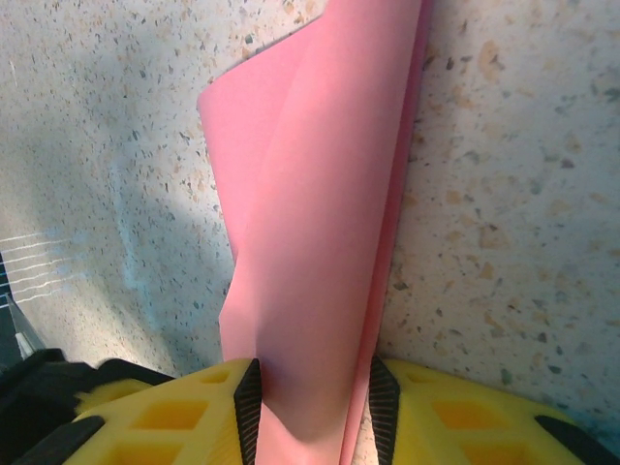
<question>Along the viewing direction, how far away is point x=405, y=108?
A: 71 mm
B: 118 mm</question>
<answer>A</answer>
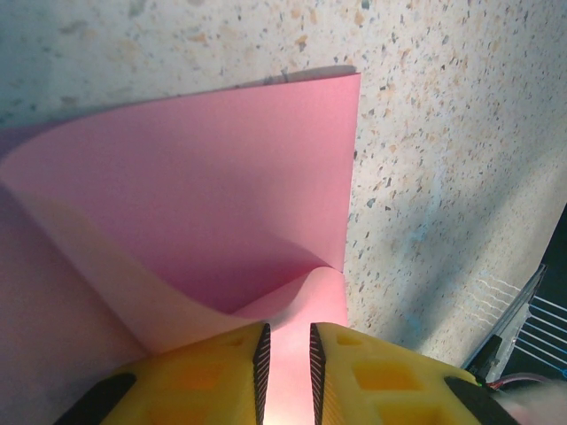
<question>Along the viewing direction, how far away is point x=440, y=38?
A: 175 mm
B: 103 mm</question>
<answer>B</answer>
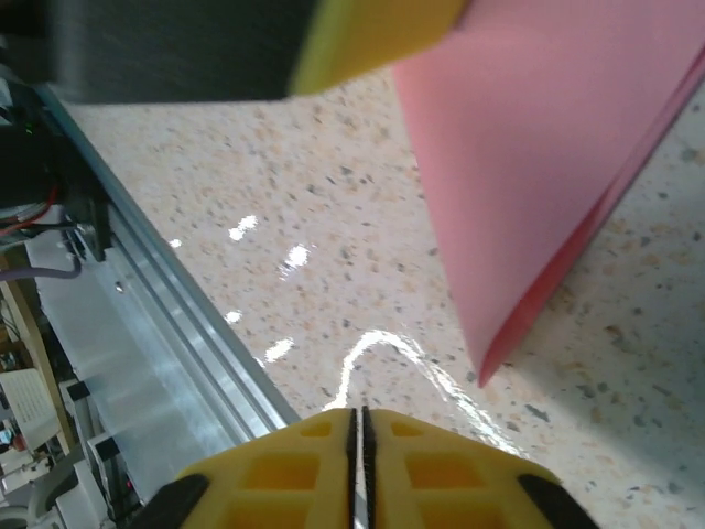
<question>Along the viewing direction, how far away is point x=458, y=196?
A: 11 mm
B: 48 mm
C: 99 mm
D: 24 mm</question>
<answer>C</answer>
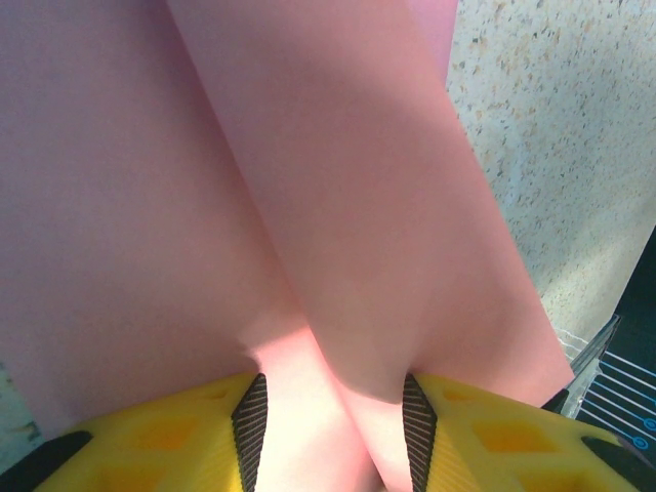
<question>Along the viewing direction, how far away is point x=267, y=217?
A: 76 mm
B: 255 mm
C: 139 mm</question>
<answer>A</answer>
